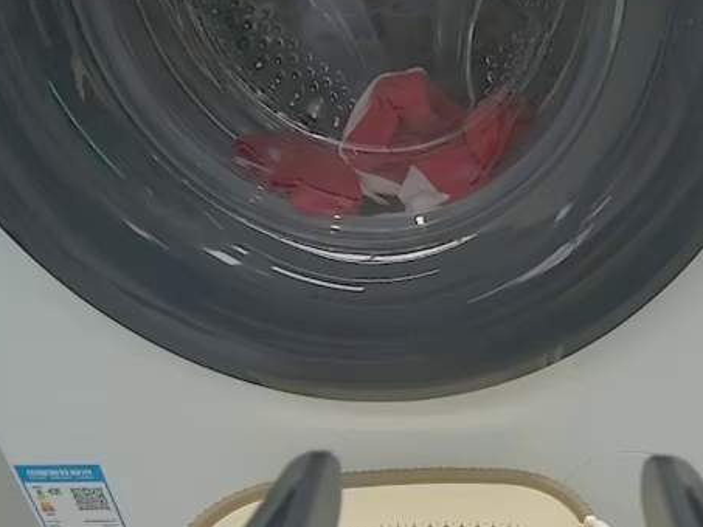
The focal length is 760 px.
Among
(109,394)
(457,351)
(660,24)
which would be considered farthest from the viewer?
(109,394)

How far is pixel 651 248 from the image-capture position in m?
0.430

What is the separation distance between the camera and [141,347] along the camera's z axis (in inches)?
21.57

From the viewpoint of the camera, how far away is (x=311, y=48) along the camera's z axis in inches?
20.77

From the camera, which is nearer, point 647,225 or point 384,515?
point 647,225

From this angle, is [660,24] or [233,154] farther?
[233,154]

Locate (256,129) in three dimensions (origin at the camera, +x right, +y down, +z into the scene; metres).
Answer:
(-0.059, -0.087, 0.538)

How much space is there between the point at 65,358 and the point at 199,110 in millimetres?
195

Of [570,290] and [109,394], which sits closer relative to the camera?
[570,290]

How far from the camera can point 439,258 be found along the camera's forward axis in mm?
484

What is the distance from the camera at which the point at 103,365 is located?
56.0 centimetres

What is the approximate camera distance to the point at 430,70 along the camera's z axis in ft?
1.688

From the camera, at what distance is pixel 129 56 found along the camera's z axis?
48.6cm

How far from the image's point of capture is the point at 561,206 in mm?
459

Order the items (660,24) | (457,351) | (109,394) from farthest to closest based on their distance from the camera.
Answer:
1. (109,394)
2. (457,351)
3. (660,24)

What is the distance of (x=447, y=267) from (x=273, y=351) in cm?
12.0

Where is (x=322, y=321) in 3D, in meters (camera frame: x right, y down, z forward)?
(-0.017, 0.038, 0.481)

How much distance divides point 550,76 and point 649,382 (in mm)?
225

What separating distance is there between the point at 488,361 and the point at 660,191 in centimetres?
14.9

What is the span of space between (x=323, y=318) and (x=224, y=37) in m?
0.189

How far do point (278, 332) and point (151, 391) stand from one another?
0.135 meters

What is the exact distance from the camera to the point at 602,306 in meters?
0.448

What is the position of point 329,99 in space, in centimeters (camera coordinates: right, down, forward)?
(-1.2, -10.9, 54.2)
